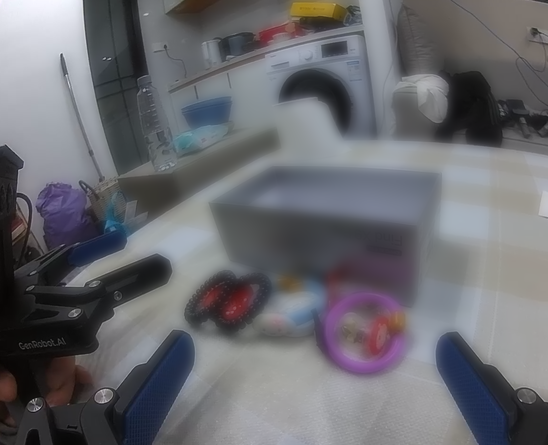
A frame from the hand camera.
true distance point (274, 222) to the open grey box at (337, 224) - 5.4 cm.
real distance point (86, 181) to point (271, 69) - 120.3 cm.
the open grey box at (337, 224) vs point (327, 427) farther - The open grey box at (337, 224).
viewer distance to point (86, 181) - 132.7 cm.
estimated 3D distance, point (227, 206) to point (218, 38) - 238.3 cm.
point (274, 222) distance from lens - 21.6 cm.
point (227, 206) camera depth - 24.2 cm.
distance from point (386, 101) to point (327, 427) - 147.4 cm.
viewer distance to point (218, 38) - 202.3 cm.
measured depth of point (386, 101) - 128.9 cm.
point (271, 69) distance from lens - 153.3 cm.
